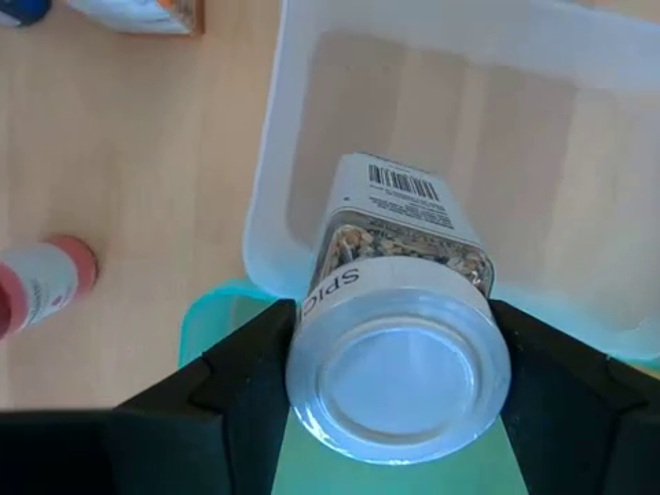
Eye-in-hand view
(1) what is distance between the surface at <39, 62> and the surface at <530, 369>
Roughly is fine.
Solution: The direct distance between the surface at <39, 62> and the surface at <530, 369> works out to 25 centimetres.
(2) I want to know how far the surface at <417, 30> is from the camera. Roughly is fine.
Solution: The image puts the surface at <417, 30> at a depth of 22 centimetres.
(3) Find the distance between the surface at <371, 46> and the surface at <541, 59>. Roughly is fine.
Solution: The surface at <371, 46> and the surface at <541, 59> sit about 9 centimetres from each other.
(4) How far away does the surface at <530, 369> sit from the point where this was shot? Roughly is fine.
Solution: Seen from the camera, the surface at <530, 369> lies at a depth of 8 centimetres.
